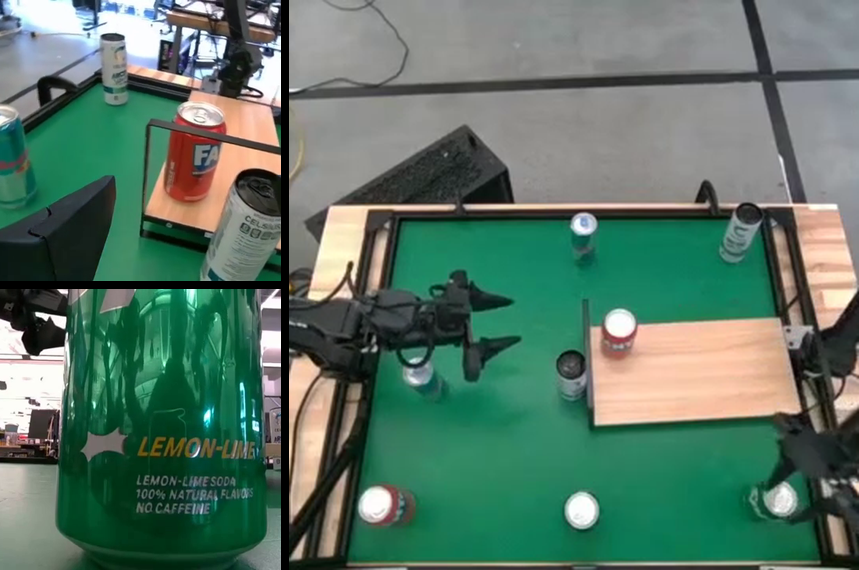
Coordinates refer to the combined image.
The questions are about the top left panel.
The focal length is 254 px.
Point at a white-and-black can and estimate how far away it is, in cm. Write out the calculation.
Pixel: (248, 227)
Opposite edges: (219, 220), (278, 242)
Size in pixels = sqrt((278 - 219)^2 + (242 - 220)^2) = 63 px
Real size ≈ 5.2 cm
Distance from the camera = focal length * real size / size in pixels = 254 * 5.2 / 63 = 21.0 cm
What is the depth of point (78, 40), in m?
3.517
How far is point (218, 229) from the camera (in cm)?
24.1
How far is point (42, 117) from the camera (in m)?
0.511
